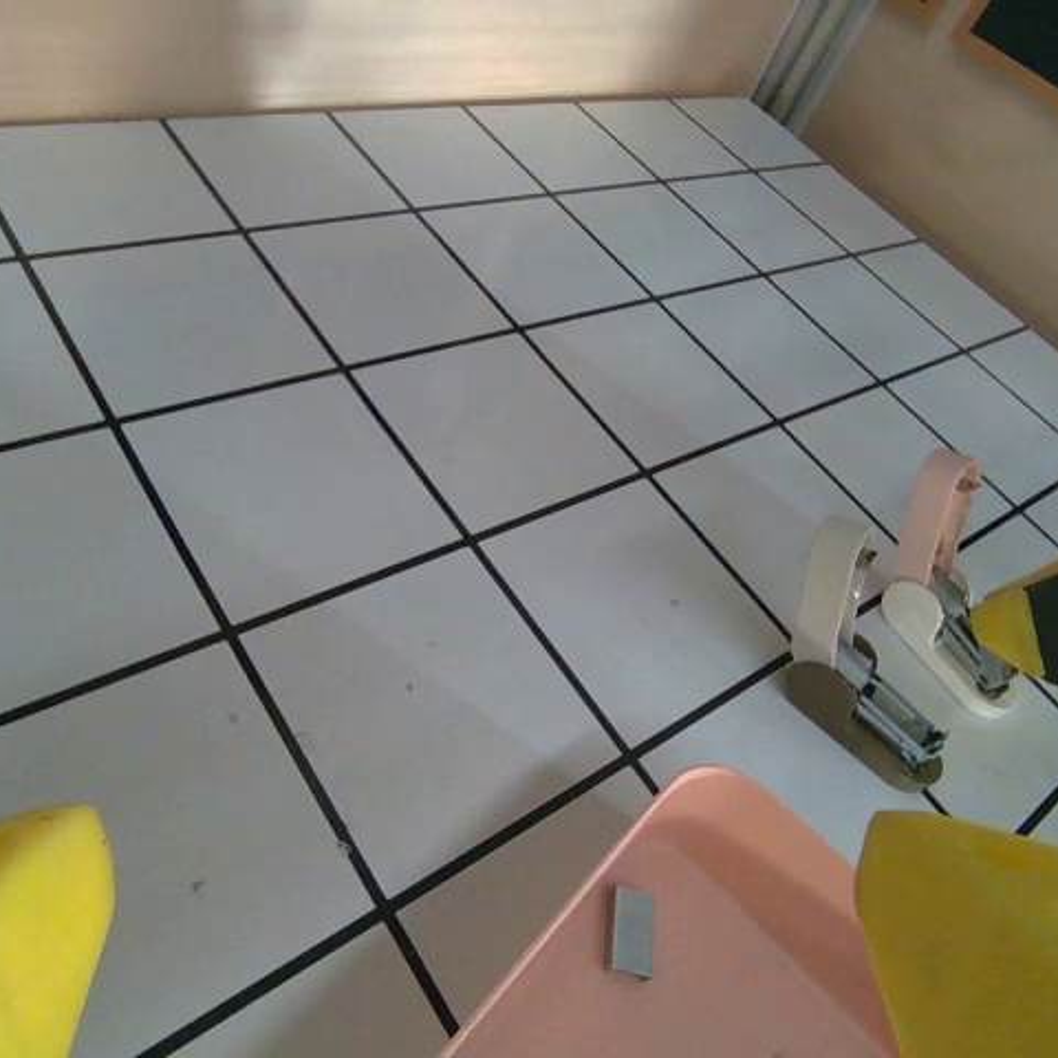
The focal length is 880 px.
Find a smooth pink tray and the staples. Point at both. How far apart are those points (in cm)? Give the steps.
Smooth pink tray: at (741, 884), depth ~ 27.1 cm
Staples: at (631, 933), depth ~ 25.4 cm
Gap across the image ~ 3.8 cm
Depth gap = 27.1 - 25.4 = 1.7 cm
Total distance = sqrt(gap across the image**2 + depth gap**2) = sqrt(3.8**2 + 1.7**2) = 4.2 cm
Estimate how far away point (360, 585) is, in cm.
31.1
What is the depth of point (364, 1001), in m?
0.23
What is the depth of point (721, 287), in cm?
51.5
